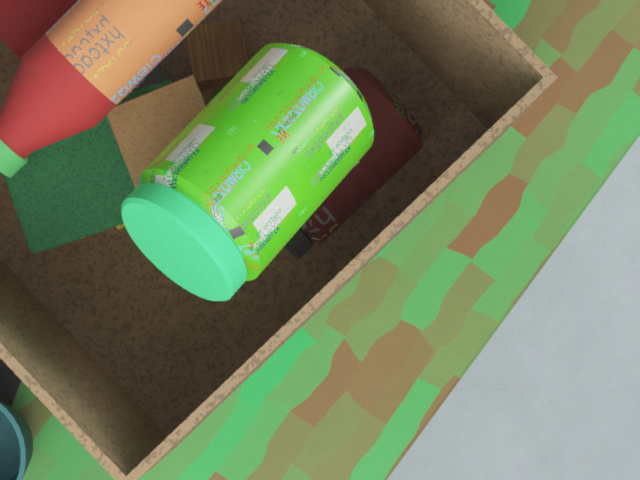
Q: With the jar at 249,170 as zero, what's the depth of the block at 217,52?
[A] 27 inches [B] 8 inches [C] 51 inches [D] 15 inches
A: [B] 8 inches
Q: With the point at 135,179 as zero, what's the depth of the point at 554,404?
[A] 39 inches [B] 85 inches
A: [A] 39 inches
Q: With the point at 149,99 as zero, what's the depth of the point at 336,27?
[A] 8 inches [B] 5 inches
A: [B] 5 inches
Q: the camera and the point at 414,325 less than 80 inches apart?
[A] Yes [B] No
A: [A] Yes
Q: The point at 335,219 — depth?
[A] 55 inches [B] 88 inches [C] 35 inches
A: [C] 35 inches
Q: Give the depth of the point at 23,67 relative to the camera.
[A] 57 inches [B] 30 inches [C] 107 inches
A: [B] 30 inches
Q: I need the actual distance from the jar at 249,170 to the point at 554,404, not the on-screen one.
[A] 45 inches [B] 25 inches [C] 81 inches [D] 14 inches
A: [A] 45 inches
